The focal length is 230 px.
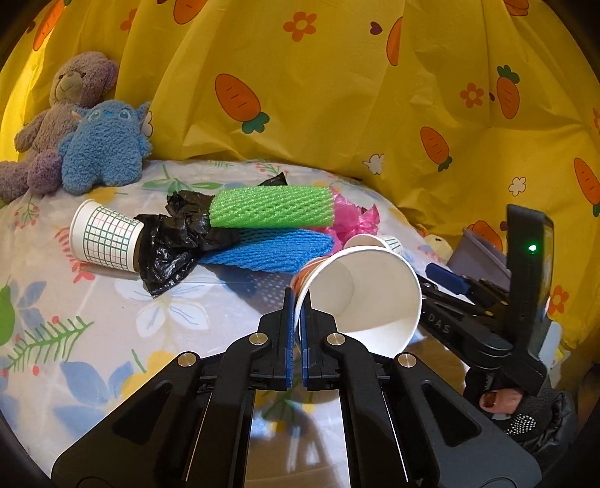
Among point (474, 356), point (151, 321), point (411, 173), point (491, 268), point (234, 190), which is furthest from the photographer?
point (411, 173)

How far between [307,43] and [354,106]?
0.177 meters

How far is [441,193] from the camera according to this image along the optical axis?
643 millimetres

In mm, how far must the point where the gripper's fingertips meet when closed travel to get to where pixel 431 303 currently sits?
94

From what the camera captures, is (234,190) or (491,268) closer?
(234,190)

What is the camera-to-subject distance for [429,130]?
20.59 inches

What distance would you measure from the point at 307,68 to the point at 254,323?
1.556 feet

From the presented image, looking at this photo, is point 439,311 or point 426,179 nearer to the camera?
point 439,311

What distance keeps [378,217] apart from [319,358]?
0.930 feet

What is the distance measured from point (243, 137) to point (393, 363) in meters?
0.532

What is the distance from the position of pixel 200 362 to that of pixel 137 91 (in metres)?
0.531

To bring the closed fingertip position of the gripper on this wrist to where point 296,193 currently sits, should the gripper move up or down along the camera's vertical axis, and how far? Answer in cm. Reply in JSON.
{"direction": "up", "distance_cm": 7.9}

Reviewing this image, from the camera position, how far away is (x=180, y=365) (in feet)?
0.200

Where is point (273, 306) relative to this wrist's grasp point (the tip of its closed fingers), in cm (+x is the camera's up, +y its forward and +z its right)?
(-3.1, 8.6, -2.2)

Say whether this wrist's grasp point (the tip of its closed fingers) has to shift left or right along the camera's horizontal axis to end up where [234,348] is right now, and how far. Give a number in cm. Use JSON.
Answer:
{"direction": "left", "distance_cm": 2.2}

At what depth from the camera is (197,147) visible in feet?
1.321

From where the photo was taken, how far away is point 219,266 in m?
0.240

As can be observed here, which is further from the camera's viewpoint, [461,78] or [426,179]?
[426,179]

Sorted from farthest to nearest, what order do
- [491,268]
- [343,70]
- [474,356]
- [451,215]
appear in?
[451,215]
[343,70]
[491,268]
[474,356]

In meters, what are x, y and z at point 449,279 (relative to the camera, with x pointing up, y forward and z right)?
(-0.042, 0.197, 0.160)

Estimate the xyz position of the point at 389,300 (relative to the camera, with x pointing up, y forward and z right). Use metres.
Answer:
(-0.040, 0.137, 0.061)

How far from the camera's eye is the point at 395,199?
62.4 cm

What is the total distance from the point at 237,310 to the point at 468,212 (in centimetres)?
74.0

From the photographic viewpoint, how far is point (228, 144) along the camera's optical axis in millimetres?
471

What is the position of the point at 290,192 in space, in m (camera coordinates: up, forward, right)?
(0.044, 0.216, -0.007)

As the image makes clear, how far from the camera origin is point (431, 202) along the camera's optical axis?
2.175 feet

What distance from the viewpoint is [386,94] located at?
37.9 cm
